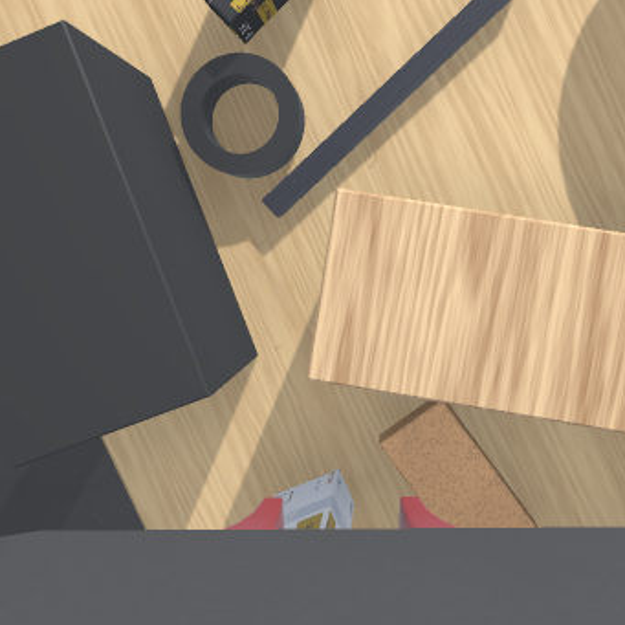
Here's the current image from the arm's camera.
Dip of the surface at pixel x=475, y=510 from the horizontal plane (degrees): 0
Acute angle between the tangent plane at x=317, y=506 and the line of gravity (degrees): 0
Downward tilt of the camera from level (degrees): 81
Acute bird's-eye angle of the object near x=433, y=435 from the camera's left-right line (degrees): 53
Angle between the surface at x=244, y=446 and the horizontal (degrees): 0
